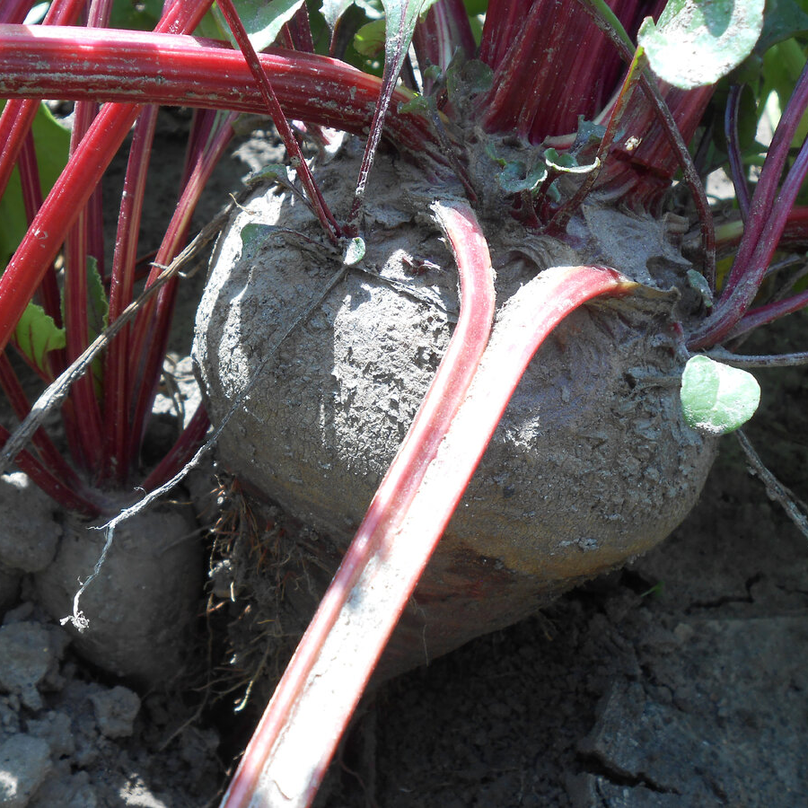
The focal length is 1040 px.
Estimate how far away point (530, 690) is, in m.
0.286
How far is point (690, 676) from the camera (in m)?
0.279
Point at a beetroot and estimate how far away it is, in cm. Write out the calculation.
Position in the image: (384, 361)
Edges: (203, 301), (698, 490)
Size in pixels = sqrt((698 - 203)^2 + (490 - 301)^2) = 530 px
Real size ≈ 11.5 cm
Depth = focal length * real size / size in pixels = 1040 * 11.5 / 530 = 22.6 cm
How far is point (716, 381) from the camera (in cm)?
19.7
